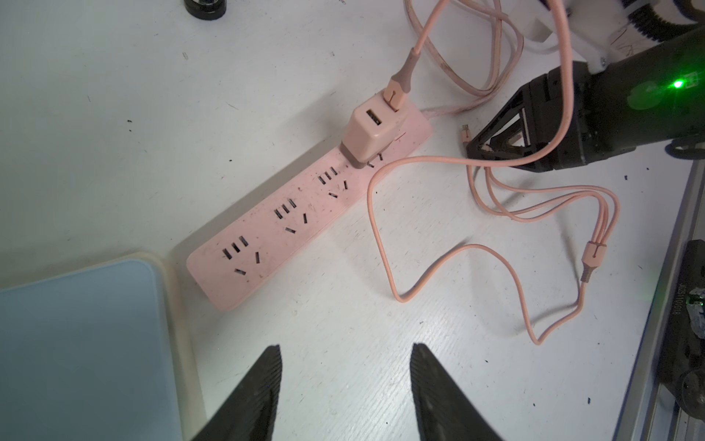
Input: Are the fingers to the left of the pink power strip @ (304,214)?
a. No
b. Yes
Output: a. No
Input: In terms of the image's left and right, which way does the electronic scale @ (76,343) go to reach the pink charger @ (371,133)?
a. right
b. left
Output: a. right
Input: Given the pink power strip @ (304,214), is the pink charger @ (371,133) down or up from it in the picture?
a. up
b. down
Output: a. up
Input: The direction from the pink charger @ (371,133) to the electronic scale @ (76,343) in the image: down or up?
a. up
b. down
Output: b. down
